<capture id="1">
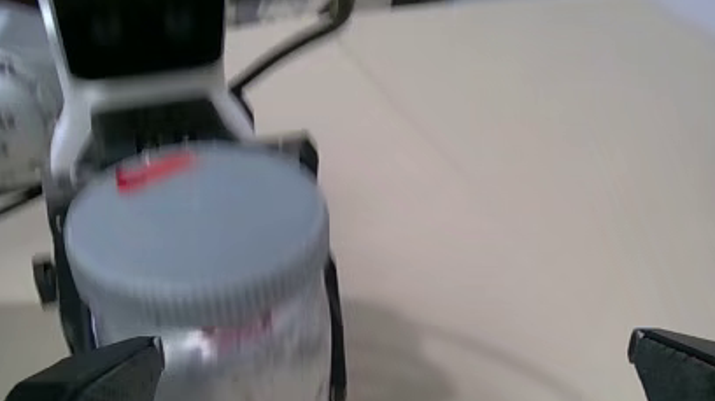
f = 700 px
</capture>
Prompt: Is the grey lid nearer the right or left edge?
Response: Left

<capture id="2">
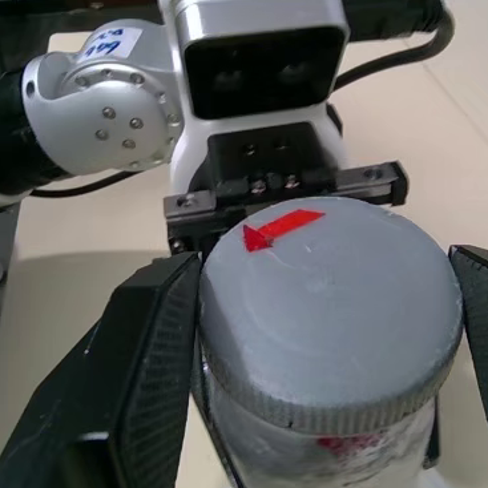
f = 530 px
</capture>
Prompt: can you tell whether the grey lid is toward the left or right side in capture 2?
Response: Right

